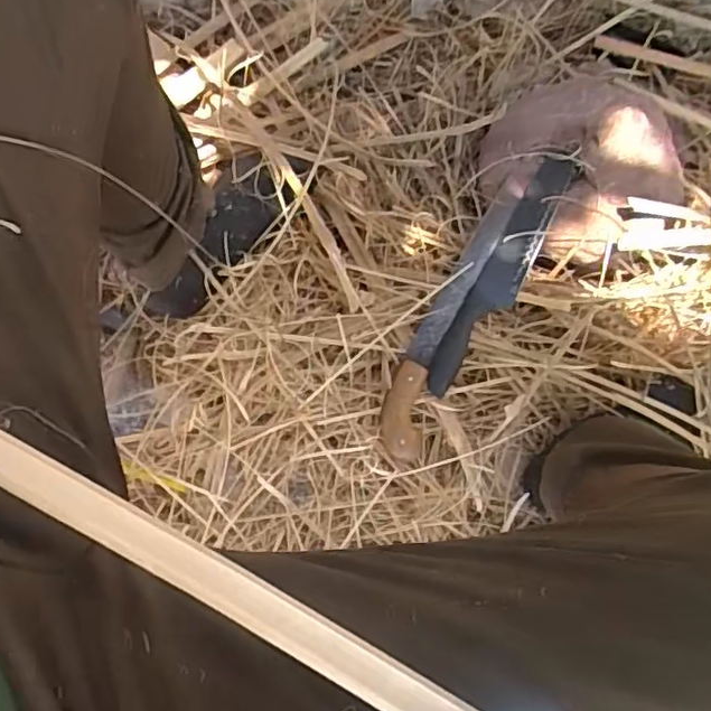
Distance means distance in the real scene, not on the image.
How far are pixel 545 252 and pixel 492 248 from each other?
58 millimetres

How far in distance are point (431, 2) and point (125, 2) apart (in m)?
0.641

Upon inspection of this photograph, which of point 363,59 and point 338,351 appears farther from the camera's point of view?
point 363,59

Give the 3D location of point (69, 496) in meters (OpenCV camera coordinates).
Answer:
(-0.104, 0.051, 0.236)

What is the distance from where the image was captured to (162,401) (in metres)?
0.667

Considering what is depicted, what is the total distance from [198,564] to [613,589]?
6.05 inches

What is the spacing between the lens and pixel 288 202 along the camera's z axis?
72.8cm

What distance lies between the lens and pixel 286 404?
26.55 inches

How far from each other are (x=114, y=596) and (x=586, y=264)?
572 millimetres

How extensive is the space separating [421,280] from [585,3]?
0.453 meters

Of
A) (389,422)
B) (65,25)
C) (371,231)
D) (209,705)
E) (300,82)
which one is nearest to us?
(209,705)

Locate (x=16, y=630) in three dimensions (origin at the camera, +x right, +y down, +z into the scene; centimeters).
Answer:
(-13.1, 10.7, 24.9)

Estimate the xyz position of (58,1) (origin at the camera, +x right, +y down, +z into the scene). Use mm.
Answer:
(-143, -170, 317)

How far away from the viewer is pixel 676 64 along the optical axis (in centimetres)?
83.1

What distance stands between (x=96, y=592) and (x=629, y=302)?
0.602 m

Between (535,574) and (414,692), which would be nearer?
(414,692)

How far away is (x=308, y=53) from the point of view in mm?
830

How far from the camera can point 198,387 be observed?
67.2 centimetres

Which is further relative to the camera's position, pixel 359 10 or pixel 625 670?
pixel 359 10

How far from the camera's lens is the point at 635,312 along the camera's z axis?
710mm

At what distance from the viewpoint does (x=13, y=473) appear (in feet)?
0.781

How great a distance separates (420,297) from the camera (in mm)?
690

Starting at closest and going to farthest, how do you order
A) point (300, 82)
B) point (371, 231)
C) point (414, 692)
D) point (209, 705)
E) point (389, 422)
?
point (414, 692) < point (209, 705) < point (389, 422) < point (371, 231) < point (300, 82)
